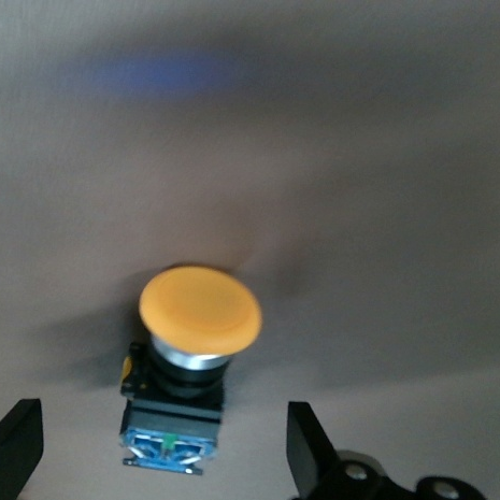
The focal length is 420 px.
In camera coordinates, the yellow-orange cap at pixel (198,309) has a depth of 0.130 m.
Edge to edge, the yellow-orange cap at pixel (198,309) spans 0.038 m.
